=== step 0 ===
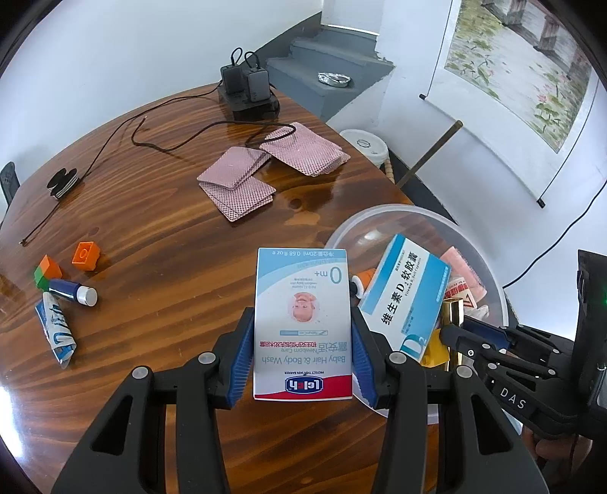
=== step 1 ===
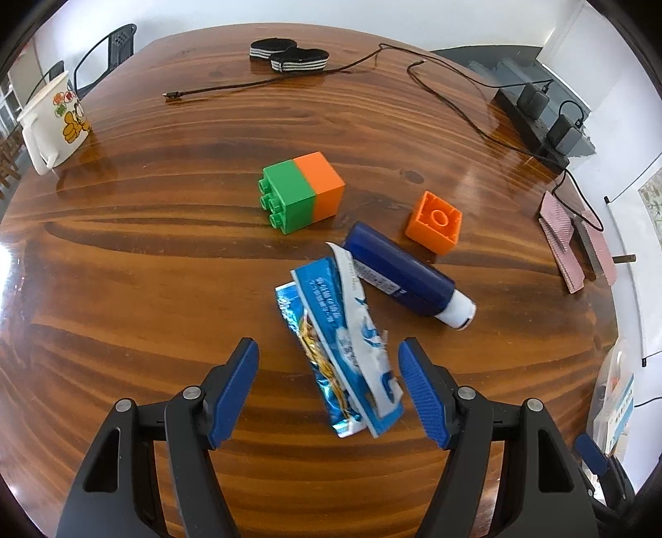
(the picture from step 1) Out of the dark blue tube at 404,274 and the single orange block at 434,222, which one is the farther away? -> the single orange block
